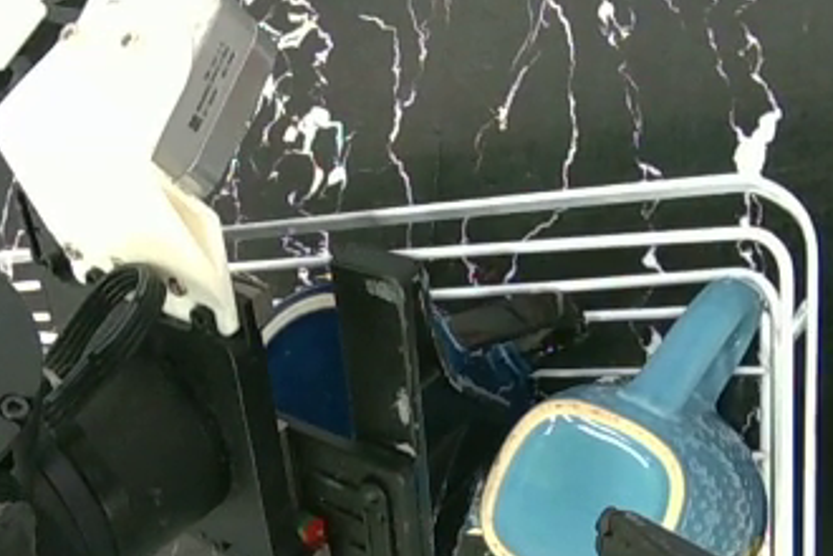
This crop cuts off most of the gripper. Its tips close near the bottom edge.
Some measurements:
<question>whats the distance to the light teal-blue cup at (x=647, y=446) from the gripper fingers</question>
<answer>It's 13.5 cm.</answer>
